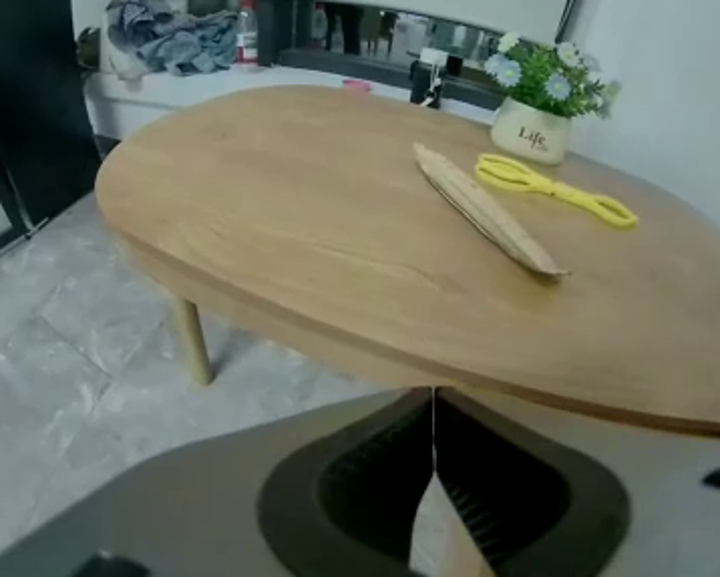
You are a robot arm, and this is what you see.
distance the spot at <485, 264> and the spot at <521, 23>
a. 393mm
b. 695mm
c. 1229mm
d. 222mm
Answer: b
How far off is the spot at <485, 264> from whoever took this picture?
a. 92mm
b. 59mm
c. 224mm
d. 144mm
Answer: c
The spot at <220, 350> from the spot at <232, 362>, distance?
a. 41mm
b. 21mm
Answer: a
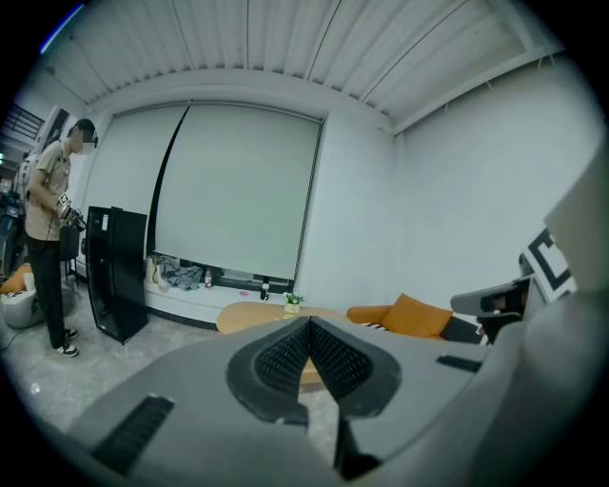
distance the spot at <240, 161> and the spot at <308, 225>
a. 1791mm
b. 1015mm
c. 575mm
d. 3160mm
Answer: b
How far off is the spot at <367, 270> from whoever took this picture?
a. 1517mm
b. 4727mm
c. 859mm
d. 2678mm
Answer: a
The spot at <299, 325> from the spot at <206, 297>, distance?
a. 907mm
b. 556mm
c. 1480mm
Answer: c
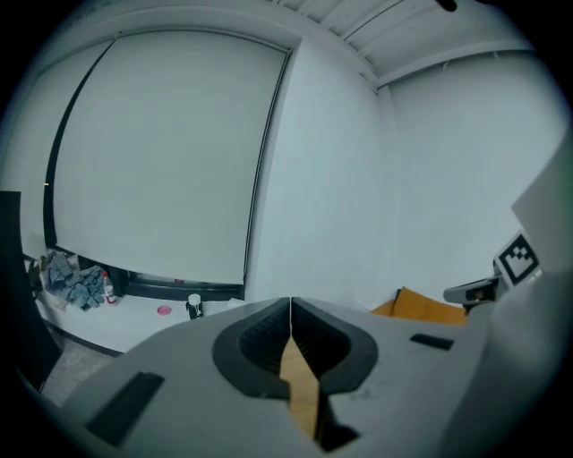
distance the spot at <260, 277> and the spot at <362, 292>
a. 981mm
b. 1965mm
Answer: a
How far off is the spot at <339, 173> from whoever took this picture?
a. 793mm
b. 3132mm
c. 1576mm
Answer: a
The spot at <360, 258> from the spot at <243, 204>, distance?
a. 438mm
b. 97mm
c. 933mm
d. 206mm
Answer: c
